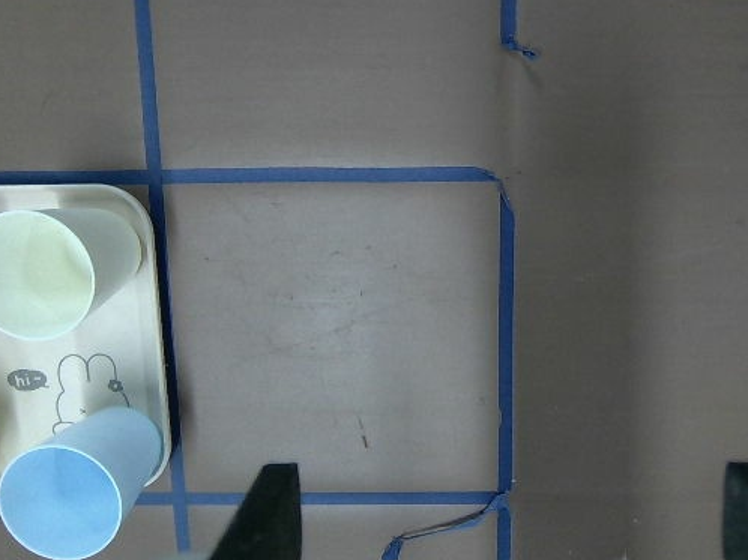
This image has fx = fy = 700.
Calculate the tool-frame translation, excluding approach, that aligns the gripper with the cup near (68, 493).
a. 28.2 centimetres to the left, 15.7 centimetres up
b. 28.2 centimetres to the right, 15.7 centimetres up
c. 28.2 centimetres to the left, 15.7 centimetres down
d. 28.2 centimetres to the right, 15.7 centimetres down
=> c.
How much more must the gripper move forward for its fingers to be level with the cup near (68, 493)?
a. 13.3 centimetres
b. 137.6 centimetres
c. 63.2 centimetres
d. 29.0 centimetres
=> d.
